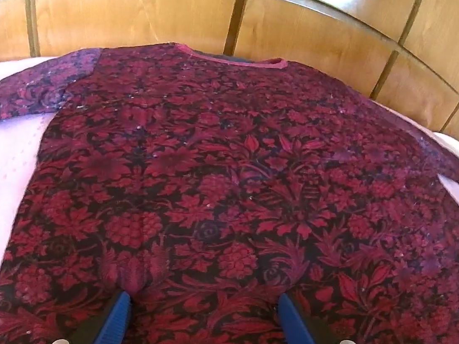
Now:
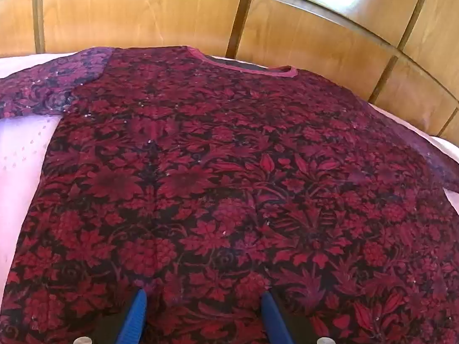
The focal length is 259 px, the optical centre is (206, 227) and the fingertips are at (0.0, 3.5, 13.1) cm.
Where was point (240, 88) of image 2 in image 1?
[227, 79]
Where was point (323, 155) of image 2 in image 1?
[308, 135]
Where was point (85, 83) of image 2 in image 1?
[77, 79]
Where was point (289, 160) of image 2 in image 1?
[273, 140]
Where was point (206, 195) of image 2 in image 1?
[191, 172]
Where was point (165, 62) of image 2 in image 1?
[153, 58]
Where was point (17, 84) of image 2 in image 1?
[11, 87]
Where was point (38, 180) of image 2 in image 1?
[33, 167]
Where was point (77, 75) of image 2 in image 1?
[69, 74]
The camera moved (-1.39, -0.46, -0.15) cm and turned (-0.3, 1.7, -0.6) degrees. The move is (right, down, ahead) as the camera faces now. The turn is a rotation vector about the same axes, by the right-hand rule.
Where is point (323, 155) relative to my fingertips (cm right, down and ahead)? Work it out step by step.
Match in image 1: (308, 135)
Lens distortion: too large to triangulate
Depth ≈ 18.3 cm
Right of the camera ≈ 9.2 cm
Down from the camera ≈ -5.7 cm
From the fingertips = (right, down, depth) - fingertips = (9.2, -5.7, 18.3) - (0.0, 3.5, 13.1) = (9.2, -9.2, 5.2) cm
Between the fingers? no
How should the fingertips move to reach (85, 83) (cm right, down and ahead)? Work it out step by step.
Match in image 1: (77, 79)
Lens distortion: too large to triangulate
Depth ≈ 19.5 cm
Right of the camera ≈ -11.4 cm
Down from the camera ≈ -13.6 cm
From the fingertips = (right, down, depth) - fingertips = (-11.4, -13.6, 19.5) - (0.0, 3.5, 13.1) = (-11.4, -17.1, 6.4) cm
Between the fingers? no
